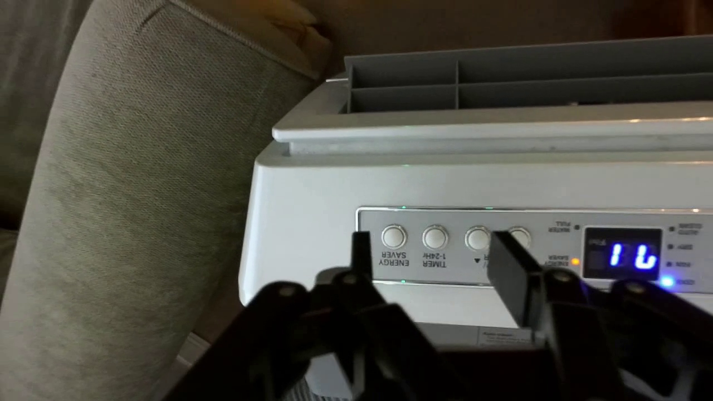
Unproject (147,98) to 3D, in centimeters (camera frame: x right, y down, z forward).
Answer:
(-20.3, -10.1, 39.5)

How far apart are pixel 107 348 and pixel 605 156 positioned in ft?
1.932

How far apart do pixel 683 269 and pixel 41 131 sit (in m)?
0.919

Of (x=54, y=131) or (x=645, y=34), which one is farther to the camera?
(x=645, y=34)

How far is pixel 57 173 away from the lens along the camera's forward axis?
44.8 centimetres

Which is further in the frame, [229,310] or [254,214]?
[229,310]

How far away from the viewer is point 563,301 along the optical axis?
4.23 inches

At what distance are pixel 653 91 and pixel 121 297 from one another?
562mm

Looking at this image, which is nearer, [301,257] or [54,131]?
[301,257]

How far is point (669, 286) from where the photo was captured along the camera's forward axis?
0.236 metres

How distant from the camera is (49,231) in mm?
474

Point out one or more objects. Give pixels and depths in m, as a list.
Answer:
- energy saver button (393, 236): 0.261 m
- lit blue display (623, 253): 0.236 m

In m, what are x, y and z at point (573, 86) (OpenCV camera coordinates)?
(0.147, -0.080, 0.278)

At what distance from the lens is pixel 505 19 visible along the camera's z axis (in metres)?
0.907

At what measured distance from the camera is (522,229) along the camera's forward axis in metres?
0.242

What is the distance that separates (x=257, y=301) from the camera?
0.365 ft

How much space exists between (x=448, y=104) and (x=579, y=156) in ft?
0.320

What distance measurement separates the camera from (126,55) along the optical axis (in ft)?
1.268
